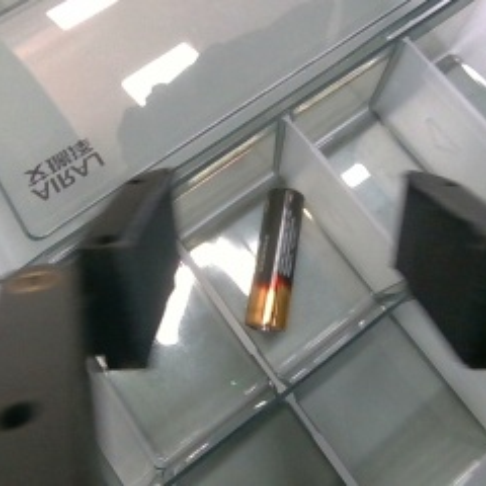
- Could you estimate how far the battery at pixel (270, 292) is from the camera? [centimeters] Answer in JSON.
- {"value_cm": 14.4}
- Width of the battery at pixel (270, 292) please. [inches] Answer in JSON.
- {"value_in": 0.5}
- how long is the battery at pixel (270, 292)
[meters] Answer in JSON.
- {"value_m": 0.050}
